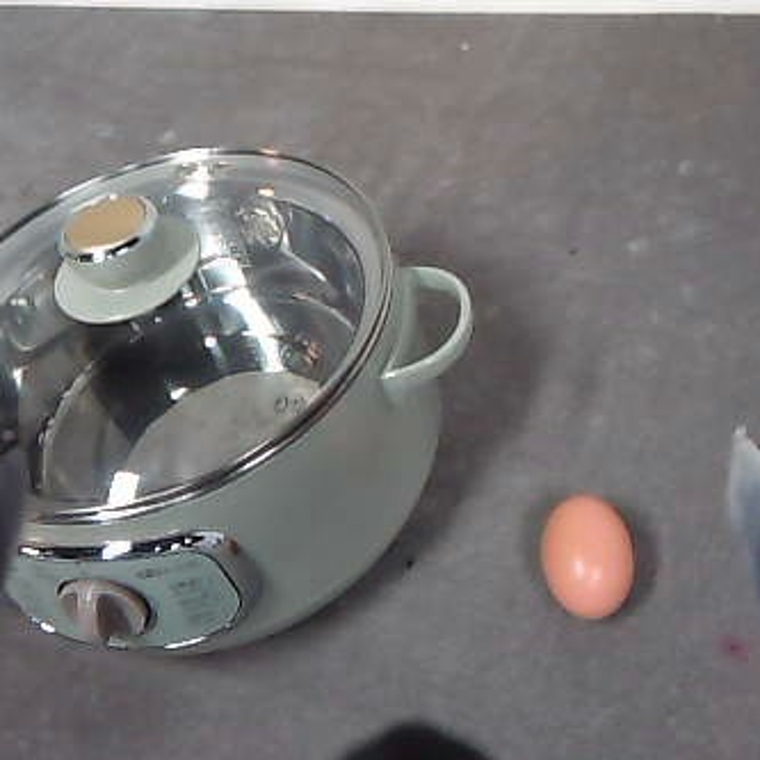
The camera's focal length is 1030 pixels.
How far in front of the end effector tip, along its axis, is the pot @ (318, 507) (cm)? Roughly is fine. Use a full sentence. In the pointing direction, the distance still to close between the jaws and the pot @ (318, 507) is 27 centimetres.
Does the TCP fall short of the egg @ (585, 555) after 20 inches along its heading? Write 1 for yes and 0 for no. 0
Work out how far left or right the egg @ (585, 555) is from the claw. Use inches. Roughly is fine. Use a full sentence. The left/right displacement of the egg @ (585, 555) relative to the tool tip is 3 inches to the right.
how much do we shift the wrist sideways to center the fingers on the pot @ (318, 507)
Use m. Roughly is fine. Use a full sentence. Laterally, the pot @ (318, 507) lies away from the gripper tips by 0.04 metres to the left.
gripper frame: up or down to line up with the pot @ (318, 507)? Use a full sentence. For pointing at the pot @ (318, 507), the required vertical shift in the gripper's frame is down.
